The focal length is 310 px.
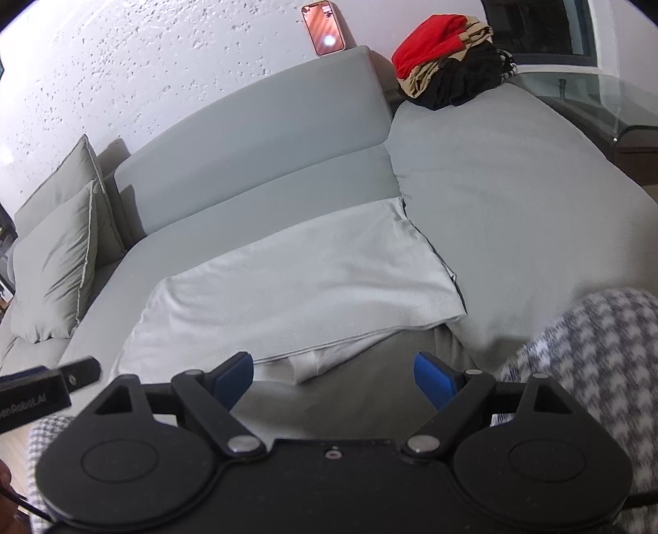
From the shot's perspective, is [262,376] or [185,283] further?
[185,283]

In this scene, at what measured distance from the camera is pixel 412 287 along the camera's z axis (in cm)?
29.5

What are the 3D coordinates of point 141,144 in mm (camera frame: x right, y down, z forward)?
(-652, -482, 796)

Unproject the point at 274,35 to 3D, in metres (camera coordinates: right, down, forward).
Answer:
(-0.154, -0.652, 0.578)

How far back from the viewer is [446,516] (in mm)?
37

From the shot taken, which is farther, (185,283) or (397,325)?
(185,283)

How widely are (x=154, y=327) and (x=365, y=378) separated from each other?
354mm

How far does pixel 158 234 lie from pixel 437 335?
78.4cm

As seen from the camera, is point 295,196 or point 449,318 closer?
point 449,318

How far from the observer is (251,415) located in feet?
0.85

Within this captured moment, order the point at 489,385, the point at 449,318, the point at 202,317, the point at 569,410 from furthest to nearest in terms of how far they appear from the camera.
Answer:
the point at 202,317
the point at 449,318
the point at 489,385
the point at 569,410

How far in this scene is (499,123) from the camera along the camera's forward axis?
33.3cm

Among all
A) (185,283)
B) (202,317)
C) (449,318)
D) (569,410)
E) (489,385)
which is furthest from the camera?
(185,283)

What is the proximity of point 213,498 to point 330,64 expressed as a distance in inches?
29.21

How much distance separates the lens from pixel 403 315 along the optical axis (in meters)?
0.28

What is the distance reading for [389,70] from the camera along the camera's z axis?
0.61 metres

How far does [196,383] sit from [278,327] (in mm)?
235

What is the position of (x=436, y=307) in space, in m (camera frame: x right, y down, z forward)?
(0.094, 0.019, 0.265)

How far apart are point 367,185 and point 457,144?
17.9 cm

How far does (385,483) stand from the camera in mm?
46

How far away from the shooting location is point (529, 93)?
38.4cm

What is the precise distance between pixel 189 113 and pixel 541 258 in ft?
3.10

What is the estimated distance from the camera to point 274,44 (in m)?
0.60
